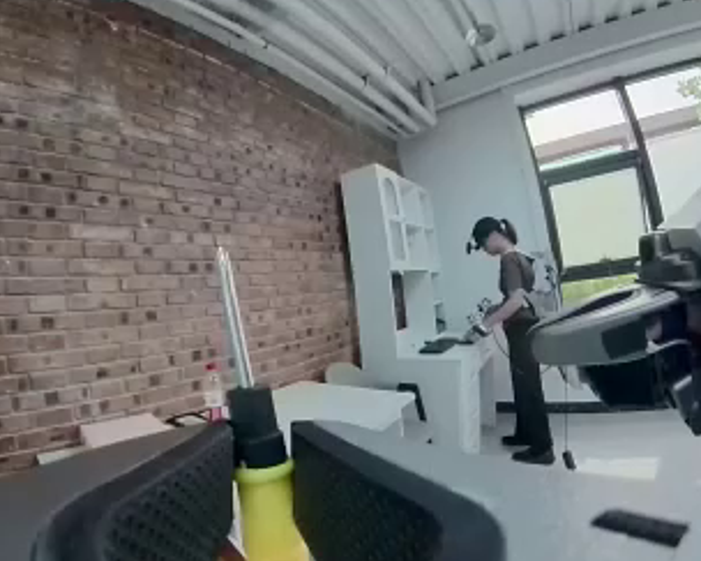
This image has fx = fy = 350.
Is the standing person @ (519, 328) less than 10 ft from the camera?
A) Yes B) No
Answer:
A
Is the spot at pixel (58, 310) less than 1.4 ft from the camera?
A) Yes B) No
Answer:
B
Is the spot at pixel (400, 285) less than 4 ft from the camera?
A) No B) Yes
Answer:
A
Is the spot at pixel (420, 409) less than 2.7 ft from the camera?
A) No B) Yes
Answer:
A
